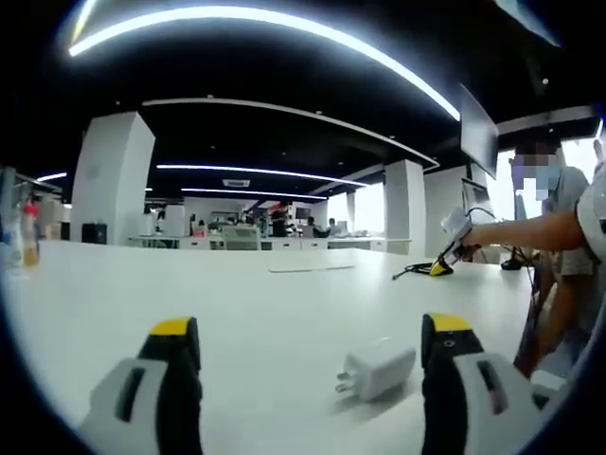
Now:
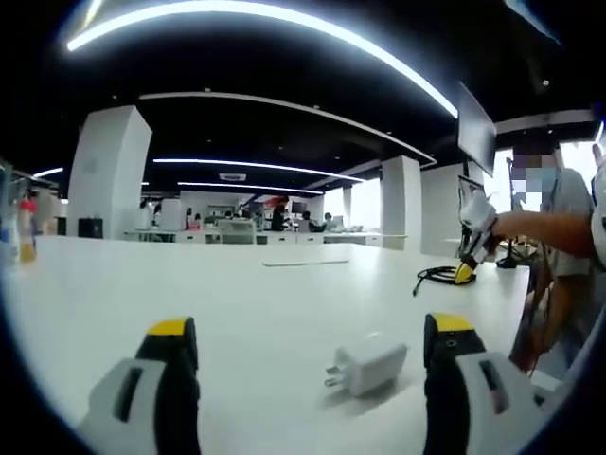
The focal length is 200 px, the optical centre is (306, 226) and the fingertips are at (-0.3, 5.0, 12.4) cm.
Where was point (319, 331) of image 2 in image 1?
[326, 337]
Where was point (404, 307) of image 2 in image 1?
[409, 311]
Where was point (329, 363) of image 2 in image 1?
[339, 369]
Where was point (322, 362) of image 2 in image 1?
[330, 367]
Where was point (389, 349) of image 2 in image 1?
[398, 354]
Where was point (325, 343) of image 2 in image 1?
[332, 349]
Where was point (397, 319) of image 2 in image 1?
[402, 324]
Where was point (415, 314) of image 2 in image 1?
[417, 316]
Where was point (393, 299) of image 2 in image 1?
[398, 303]
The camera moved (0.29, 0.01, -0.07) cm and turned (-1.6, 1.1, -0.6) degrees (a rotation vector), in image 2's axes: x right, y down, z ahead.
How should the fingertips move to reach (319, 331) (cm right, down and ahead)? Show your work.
Same point in image 1: (326, 337)
Lens distortion: too large to triangulate
Depth ≈ 21.3 cm
Right of the camera ≈ 1.5 cm
Down from the camera ≈ 12.4 cm
From the fingertips = (right, down, depth) − fingertips = (1.5, 12.4, 21.3) − (-0.3, 5.0, 12.4) = (1.8, 7.4, 8.9) cm
Would closing now pinch that exact spot? no
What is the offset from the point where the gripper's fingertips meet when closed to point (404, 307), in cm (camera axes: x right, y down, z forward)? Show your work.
Same point in image 1: (409, 311)
Lens distortion: too large to triangulate
Depth ≈ 26.7 cm
Right of the camera ≈ 15.4 cm
Down from the camera ≈ 12.7 cm
From the fingertips = (right, down, depth) − fingertips = (15.4, 12.7, 26.7) − (-0.3, 5.0, 12.4) = (15.7, 7.7, 14.3) cm
Would closing now pinch that exact spot? no
